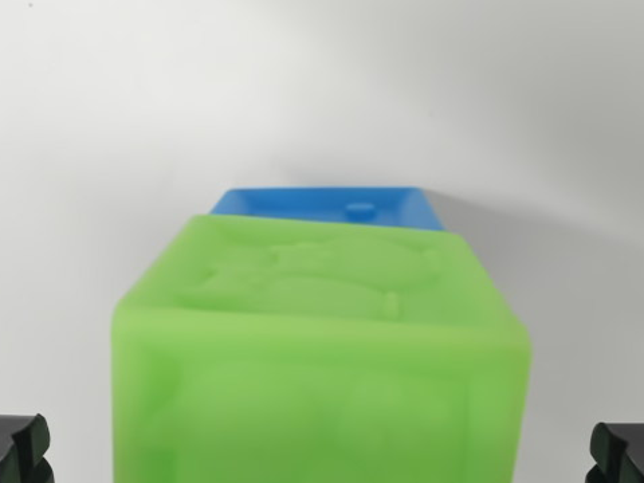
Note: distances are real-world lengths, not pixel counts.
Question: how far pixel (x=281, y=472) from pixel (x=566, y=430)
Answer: 14.0 centimeters.

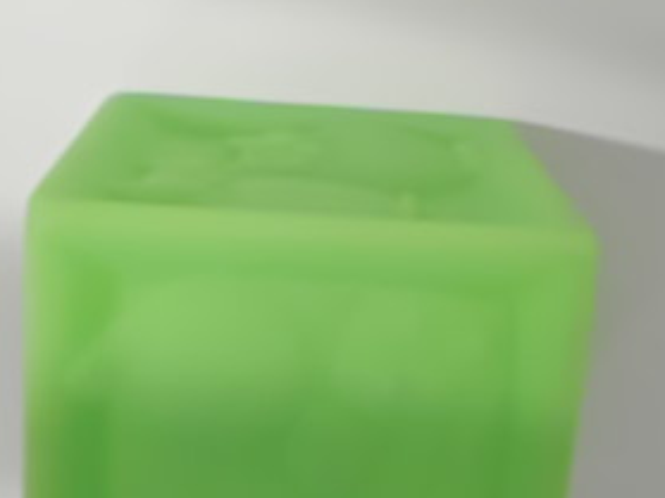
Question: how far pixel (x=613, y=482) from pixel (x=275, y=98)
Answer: 7.1 centimeters.

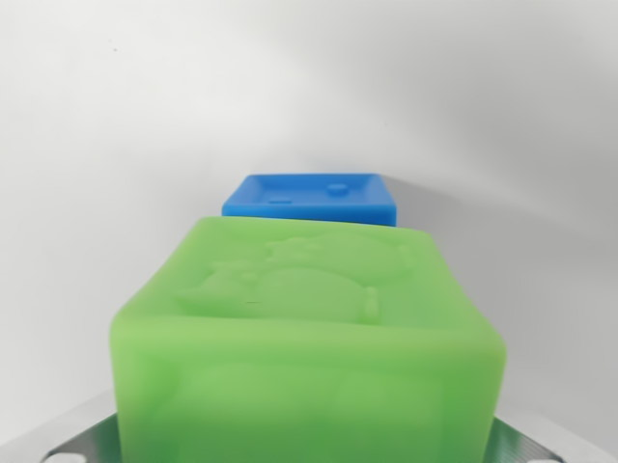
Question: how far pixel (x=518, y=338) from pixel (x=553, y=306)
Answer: 2.0 centimeters.

